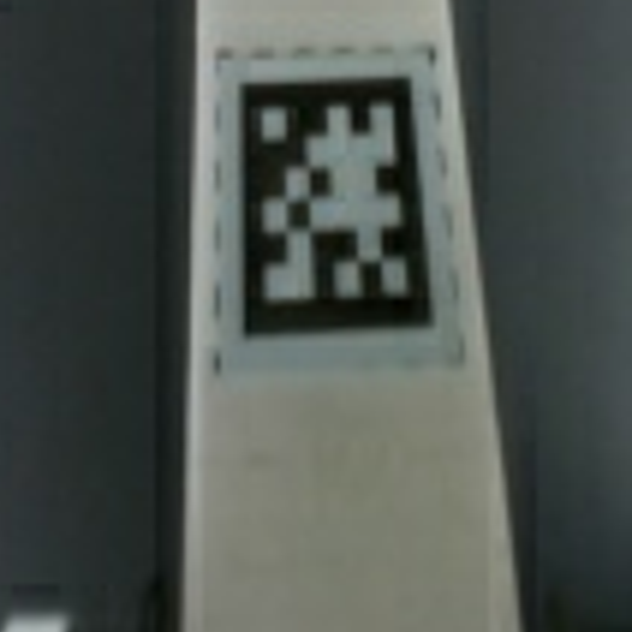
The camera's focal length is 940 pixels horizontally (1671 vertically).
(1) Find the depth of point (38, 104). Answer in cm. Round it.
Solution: about 27 centimeters
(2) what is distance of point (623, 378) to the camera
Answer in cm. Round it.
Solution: about 36 centimeters
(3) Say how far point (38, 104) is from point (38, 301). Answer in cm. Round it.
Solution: about 5 centimeters
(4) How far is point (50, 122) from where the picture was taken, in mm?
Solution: about 275 millimeters
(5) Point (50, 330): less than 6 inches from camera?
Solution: nope
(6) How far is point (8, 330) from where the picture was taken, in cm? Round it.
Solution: about 31 centimeters
